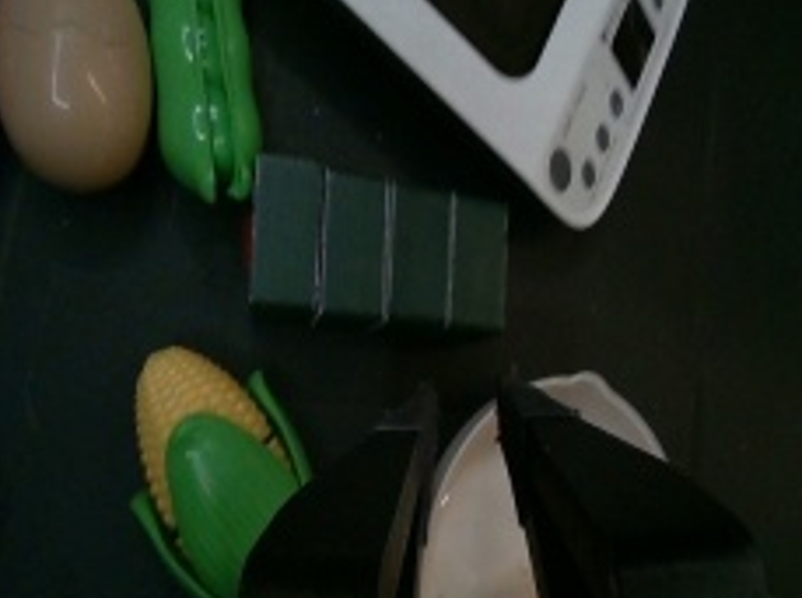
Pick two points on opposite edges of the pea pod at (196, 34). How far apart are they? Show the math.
True span ≈ 2.8 cm
Edges: (152, 39), (242, 29)
Span in the image = sqrt((242 - 152)^2 + (39 - 29)^2) = 91 px
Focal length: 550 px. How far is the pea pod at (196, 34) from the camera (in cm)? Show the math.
Distance = focal length * true span / span in the image = 550 * 2.8 / 91 = 16.9 cm
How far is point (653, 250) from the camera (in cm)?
26.8
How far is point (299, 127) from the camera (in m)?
0.207
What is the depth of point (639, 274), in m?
0.264
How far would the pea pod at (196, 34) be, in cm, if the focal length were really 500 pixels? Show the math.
Distance = focal length * true span / span in the image = 500 * 2.8 / 91 = 15.4 cm
